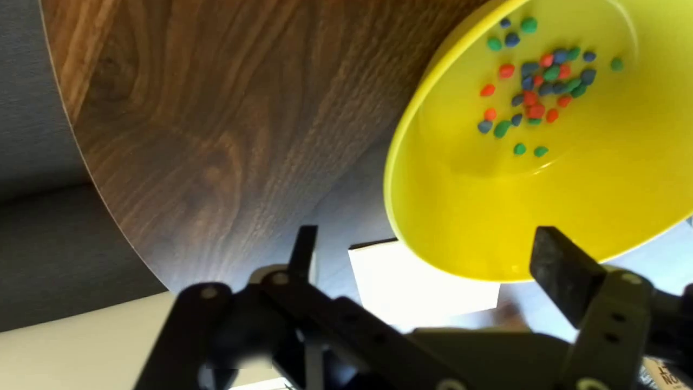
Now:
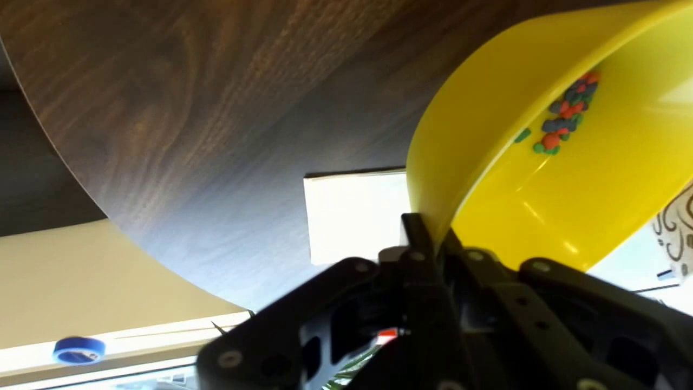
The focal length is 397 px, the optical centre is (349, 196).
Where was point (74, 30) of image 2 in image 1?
[142, 156]
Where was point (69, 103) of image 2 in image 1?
[142, 212]
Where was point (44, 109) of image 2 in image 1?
[124, 219]
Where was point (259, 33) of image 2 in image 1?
[290, 136]
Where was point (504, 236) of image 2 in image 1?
hidden
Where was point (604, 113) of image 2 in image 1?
[640, 162]
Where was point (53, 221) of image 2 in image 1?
[142, 291]
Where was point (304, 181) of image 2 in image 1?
[349, 252]
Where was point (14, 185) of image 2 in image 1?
[110, 262]
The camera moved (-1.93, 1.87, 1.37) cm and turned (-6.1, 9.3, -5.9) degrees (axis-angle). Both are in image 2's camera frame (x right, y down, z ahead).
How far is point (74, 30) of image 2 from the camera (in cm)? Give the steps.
In image 1: (142, 156)
Lens distortion: small
Without the rotation = (142, 156) rotated by (6.1, -9.3, 5.9) degrees = (55, 78)
Disparity in y = 78 - 30 = 48 px
Pixels from centre = 78 - 196 = -118 px
Depth = (focal length · move down - pixels from centre · move ahead) / disparity = (397 · 1.87 - (-118) · 1.37) / 48 = (742.39 - (-161.66)) / 48 = 904.05 / 48 = 18.8 cm
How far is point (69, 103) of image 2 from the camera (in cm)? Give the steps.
In image 1: (142, 212)
Lens distortion: small
Without the rotation = (142, 212) rotated by (6.1, -9.3, 5.9) degrees = (52, 142)
Disparity in y = 142 - 103 = 39 px
Pixels from centre = 142 - 196 = -54 px
Depth = (focal length · move down - pixels from centre · move ahead) / disparity = (397 · 1.87 - (-54) · 1.37) / 39 = (742.39 - (-73.98)) / 39 = 816.37 / 39 = 20.9 cm
